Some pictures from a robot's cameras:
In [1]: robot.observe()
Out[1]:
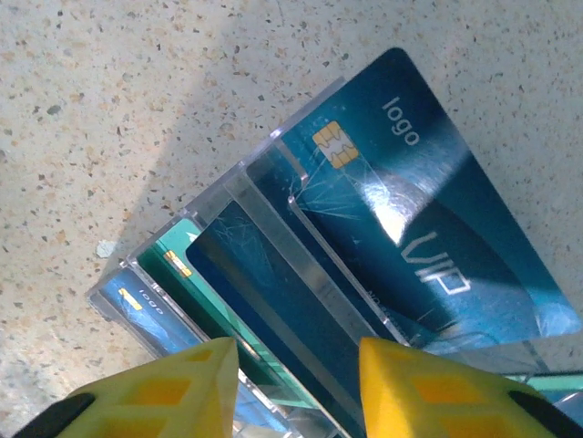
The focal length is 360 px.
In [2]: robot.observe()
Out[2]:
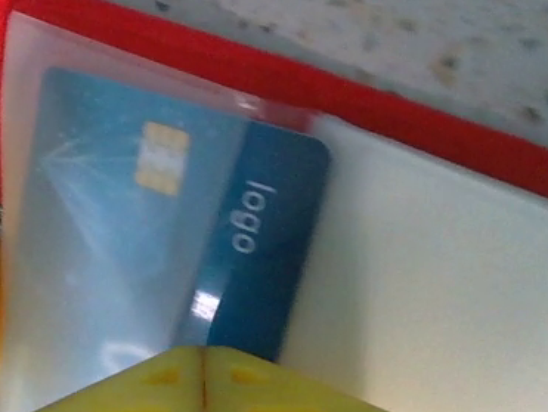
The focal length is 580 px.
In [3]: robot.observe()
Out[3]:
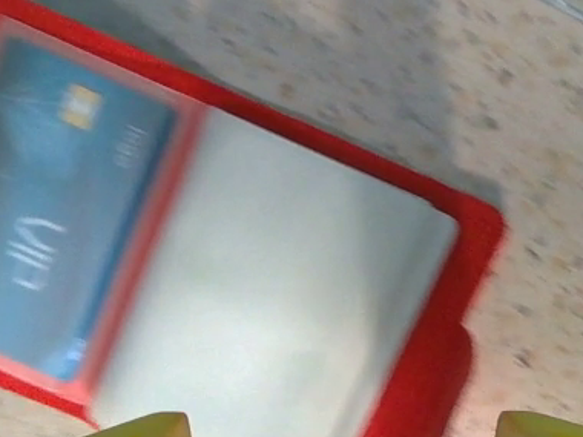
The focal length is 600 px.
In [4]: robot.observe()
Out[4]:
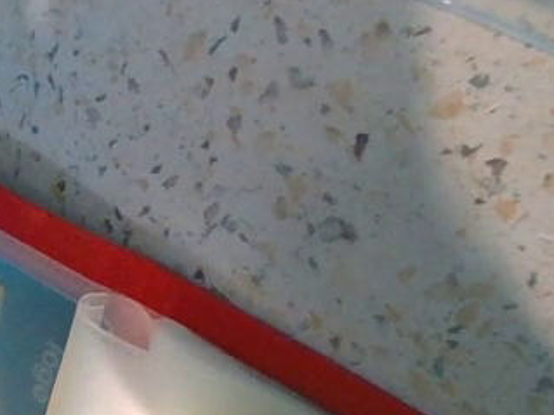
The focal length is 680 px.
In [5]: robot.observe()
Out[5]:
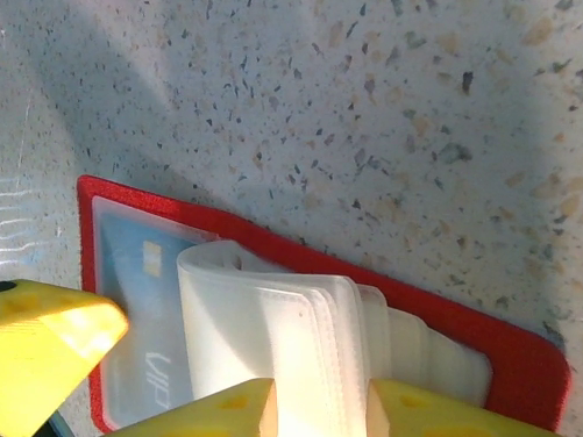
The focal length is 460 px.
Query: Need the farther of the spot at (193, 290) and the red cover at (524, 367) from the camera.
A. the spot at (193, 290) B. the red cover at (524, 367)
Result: A. the spot at (193, 290)
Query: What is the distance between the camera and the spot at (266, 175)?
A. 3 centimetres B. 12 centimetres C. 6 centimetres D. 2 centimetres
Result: B. 12 centimetres
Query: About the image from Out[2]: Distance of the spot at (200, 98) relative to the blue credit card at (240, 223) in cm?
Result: 2 centimetres
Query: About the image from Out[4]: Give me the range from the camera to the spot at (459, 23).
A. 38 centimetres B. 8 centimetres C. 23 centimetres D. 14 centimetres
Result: B. 8 centimetres
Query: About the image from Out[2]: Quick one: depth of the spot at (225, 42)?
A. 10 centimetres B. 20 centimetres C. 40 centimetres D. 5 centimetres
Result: A. 10 centimetres
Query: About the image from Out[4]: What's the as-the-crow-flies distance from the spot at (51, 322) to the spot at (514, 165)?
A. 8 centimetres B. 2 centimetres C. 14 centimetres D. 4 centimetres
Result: A. 8 centimetres
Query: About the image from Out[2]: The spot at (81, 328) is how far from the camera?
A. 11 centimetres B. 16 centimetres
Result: A. 11 centimetres
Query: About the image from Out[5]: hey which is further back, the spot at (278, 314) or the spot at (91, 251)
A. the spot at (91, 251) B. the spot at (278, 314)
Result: A. the spot at (91, 251)
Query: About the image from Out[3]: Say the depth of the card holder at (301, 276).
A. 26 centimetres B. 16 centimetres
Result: B. 16 centimetres
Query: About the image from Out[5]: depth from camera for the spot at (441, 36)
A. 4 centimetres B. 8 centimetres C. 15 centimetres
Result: B. 8 centimetres
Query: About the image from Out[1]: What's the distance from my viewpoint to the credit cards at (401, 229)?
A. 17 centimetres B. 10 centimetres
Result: B. 10 centimetres
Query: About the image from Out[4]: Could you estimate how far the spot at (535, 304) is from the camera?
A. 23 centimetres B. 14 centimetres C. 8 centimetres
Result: C. 8 centimetres
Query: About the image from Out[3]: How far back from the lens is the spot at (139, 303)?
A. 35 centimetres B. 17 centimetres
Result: B. 17 centimetres
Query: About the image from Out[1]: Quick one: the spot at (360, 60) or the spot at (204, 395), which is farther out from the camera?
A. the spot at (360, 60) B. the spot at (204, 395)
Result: A. the spot at (360, 60)
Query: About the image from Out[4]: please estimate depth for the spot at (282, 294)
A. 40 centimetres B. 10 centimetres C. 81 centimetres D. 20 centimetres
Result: B. 10 centimetres
